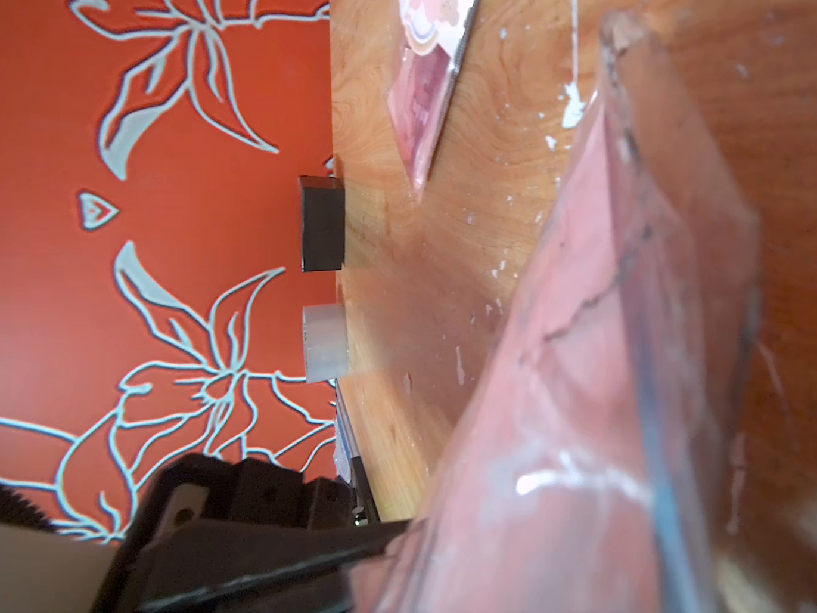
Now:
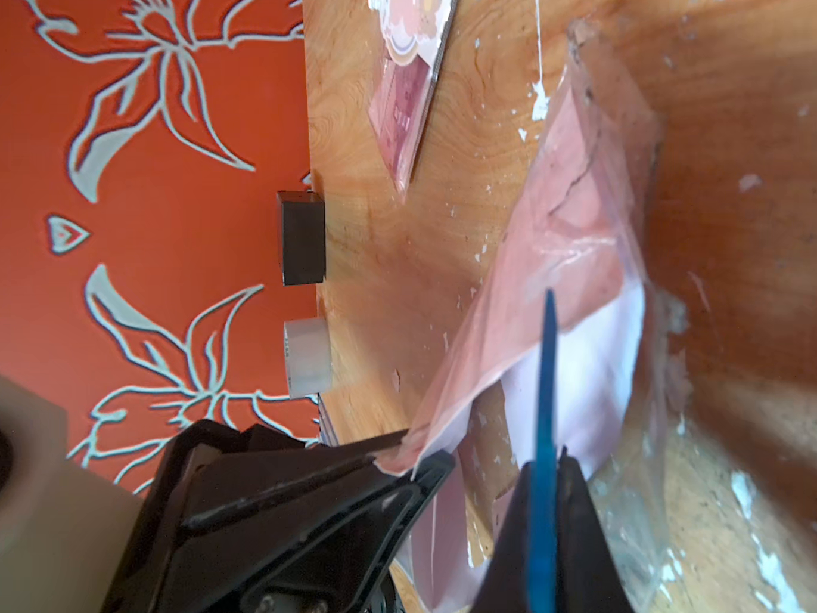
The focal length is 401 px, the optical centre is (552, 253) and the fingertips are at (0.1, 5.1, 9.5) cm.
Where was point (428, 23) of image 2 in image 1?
[450, 9]
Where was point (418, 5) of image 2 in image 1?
out of view
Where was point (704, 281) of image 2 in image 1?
[777, 356]
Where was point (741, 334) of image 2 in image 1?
out of view
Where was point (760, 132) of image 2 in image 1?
out of view
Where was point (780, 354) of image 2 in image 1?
out of view
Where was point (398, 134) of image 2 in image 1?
[415, 128]
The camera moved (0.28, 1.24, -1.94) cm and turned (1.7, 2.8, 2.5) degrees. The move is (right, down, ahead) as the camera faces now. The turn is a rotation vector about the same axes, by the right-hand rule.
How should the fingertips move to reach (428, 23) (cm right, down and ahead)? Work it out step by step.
Same point in image 1: (450, 9)
Lens distortion: small
Without the rotation = (450, 9) rotated by (-1.7, -2.8, -2.5) degrees = (421, 27)
Shift in x = 421 - 428 = -7 px, too small to triangulate
Depth by eye ~ 19.7 cm
Right of the camera ~ -6.1 cm
Down from the camera ~ -10.5 cm
Offset = (right, down, depth) - fingertips = (-6.1, -10.5, 19.7) - (0.1, 5.1, 9.5) = (-6.2, -15.6, 10.2) cm
Between the fingers? no
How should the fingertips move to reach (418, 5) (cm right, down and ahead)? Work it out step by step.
Same point in image 1: out of view, so can't triangulate
Depth by eye ~ 20.0 cm
Right of the camera ~ -6.7 cm
Down from the camera ~ -11.5 cm
Offset = (right, down, depth) - fingertips = (-6.7, -11.5, 20.0) - (0.1, 5.1, 9.5) = (-6.8, -16.6, 10.5) cm
Between the fingers? no
